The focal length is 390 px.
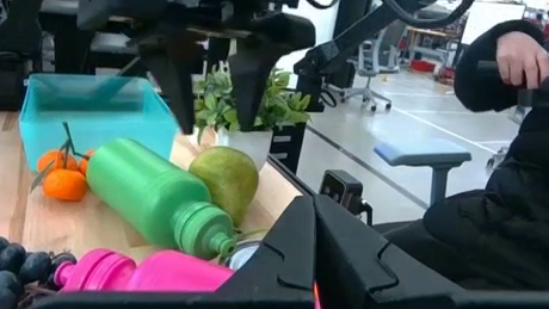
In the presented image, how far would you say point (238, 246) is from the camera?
33.1 centimetres

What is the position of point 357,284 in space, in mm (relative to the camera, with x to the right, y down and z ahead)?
(14, 22, 66)

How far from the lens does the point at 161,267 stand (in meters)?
0.256

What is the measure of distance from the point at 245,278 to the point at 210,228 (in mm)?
271

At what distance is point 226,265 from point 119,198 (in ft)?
0.423

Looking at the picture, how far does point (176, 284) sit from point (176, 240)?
9.3 centimetres

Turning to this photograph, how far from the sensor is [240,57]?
32.2 centimetres

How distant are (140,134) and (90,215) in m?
0.132

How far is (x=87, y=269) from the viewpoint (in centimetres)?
25.1

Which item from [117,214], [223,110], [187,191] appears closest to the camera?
[187,191]

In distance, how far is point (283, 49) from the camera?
1.024ft

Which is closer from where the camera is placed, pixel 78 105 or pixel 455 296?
pixel 455 296

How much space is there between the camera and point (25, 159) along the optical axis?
492 millimetres

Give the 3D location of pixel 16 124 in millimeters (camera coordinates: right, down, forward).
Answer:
(-393, -46, 585)

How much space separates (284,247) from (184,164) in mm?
492

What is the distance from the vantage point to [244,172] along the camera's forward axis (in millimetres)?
420

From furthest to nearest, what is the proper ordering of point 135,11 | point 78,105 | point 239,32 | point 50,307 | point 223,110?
point 78,105 > point 223,110 > point 239,32 > point 135,11 > point 50,307

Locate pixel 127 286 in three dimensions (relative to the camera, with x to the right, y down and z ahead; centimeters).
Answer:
(-9.2, 8.3, 24.5)

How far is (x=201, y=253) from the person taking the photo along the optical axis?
32.2 cm

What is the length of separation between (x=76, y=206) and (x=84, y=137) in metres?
0.093

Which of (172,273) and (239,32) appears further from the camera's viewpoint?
(239,32)

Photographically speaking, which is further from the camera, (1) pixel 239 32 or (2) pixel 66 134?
(2) pixel 66 134

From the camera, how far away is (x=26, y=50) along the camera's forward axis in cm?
62.2
